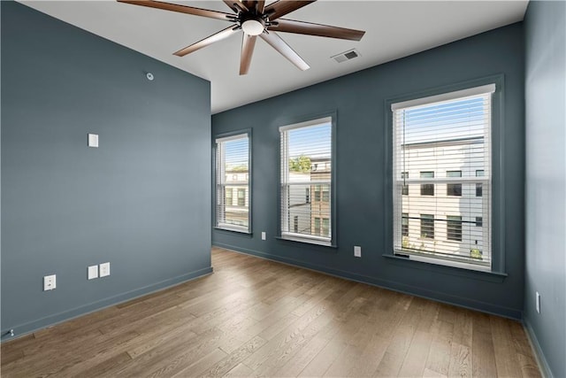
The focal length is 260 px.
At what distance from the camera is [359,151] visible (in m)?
3.35

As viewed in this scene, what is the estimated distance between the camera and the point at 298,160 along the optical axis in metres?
4.07

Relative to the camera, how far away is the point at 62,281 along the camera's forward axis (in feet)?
7.72

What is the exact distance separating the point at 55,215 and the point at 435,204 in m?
3.70

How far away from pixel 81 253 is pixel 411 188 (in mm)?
3465

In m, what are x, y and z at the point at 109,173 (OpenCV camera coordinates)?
(-1.77, -0.16, 2.68)

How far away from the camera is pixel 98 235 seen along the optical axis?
259 centimetres

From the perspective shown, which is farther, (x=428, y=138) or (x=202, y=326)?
(x=428, y=138)

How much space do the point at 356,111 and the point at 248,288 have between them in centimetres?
257

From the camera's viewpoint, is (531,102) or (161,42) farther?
(161,42)

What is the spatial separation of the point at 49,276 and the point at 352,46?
3600mm

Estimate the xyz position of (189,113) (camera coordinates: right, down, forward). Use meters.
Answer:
(-1.23, -0.99, 3.47)

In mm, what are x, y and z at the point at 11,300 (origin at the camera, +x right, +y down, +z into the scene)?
(-2158, 884, 2082)

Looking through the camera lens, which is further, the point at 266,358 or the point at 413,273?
the point at 413,273

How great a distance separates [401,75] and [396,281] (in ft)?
7.83

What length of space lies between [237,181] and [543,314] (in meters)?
4.24

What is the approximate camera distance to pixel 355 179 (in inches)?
134

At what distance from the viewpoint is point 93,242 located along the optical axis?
8.38 ft

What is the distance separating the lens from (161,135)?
3150 mm

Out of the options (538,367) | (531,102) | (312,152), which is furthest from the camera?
(312,152)

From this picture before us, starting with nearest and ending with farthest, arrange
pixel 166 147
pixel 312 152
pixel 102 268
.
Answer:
1. pixel 102 268
2. pixel 166 147
3. pixel 312 152

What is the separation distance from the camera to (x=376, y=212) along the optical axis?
321 cm

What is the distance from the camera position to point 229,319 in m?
2.38
